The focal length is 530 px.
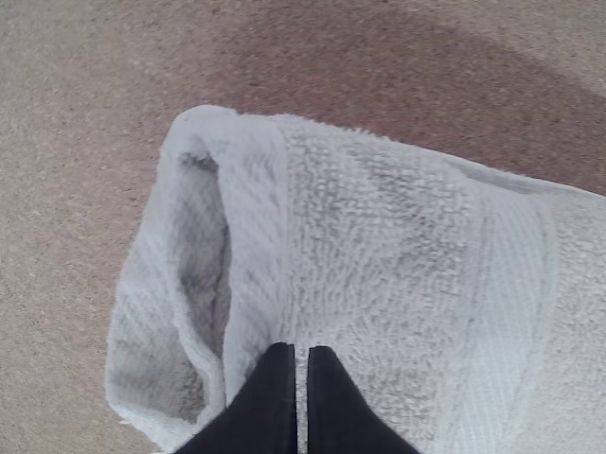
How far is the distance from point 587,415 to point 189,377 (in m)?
0.145

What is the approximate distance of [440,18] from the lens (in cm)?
15.3

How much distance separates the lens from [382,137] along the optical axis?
0.156 m

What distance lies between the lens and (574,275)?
0.153 meters

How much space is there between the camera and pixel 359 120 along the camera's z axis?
15.6 cm

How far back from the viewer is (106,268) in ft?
0.517

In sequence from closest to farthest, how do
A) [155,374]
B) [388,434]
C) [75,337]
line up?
[388,434] < [155,374] < [75,337]

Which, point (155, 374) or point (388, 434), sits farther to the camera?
point (155, 374)

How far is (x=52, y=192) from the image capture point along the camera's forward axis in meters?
0.154

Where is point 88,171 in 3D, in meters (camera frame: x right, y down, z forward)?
(-0.071, -0.022, 0.154)

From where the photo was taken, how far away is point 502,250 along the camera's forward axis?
14.7 cm

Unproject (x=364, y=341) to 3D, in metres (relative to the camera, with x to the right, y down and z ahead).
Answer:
(0.016, 0.030, 0.147)

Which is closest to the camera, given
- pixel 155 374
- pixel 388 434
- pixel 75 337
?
pixel 388 434

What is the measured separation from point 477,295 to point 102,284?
0.387 ft

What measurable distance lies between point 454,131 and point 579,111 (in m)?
0.052

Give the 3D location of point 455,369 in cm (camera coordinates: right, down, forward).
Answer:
(4.5, 4.1, 15.2)

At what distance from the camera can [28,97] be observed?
0.150 meters

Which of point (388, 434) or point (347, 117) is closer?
point (388, 434)

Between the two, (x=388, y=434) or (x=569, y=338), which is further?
(x=569, y=338)

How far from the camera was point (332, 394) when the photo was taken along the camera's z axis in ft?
0.227

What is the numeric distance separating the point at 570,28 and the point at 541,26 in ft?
0.045

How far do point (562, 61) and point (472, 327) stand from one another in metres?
0.100
